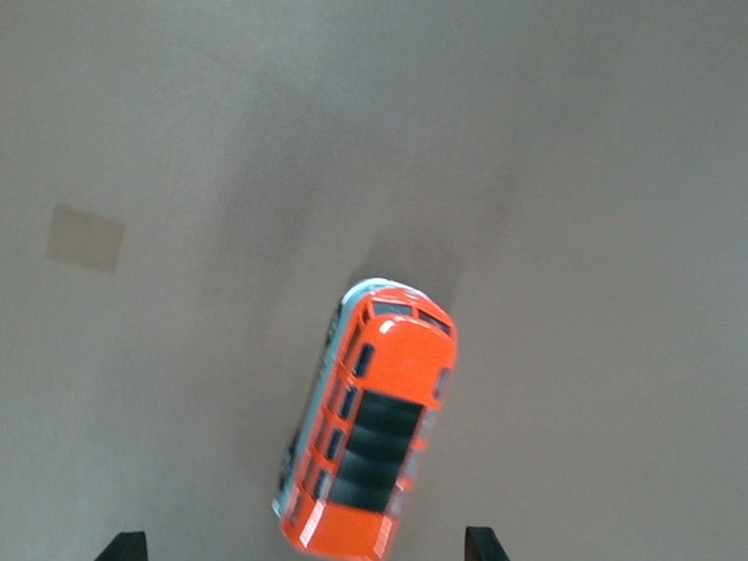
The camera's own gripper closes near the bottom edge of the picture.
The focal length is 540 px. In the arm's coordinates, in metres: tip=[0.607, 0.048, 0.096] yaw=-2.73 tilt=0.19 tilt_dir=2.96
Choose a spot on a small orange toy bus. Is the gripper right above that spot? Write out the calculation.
Small orange toy bus: pixel (349, 466)
Spot straight below the gripper: (288, 424)
Error right in the picture ≈ 0.022 m
Error up in the picture ≈ -0.002 m
Picture right, in the arm's axes = (cos(yaw), sin(yaw)) = (cos(-2.73), sin(-2.73)) = (-0.916, -0.400)
Picture up, in the arm's axes = (-sin(yaw), cos(yaw)) = (0.400, -0.916)
Move = error right × picture right + error up × picture up = 0.022 × (-0.916, -0.400) + (-0.002) × (0.400, -0.916) = (-0.021, -0.007) m
Target = tip + move = (0.607, 0.048) + (-0.021, -0.007) = (0.586, 0.041) m
Distance to move = √((-0.021)² + (-0.007)²) = 0.022 m
Lined up (within 0.02 m)? 0.022 ≥ 0.02, so no
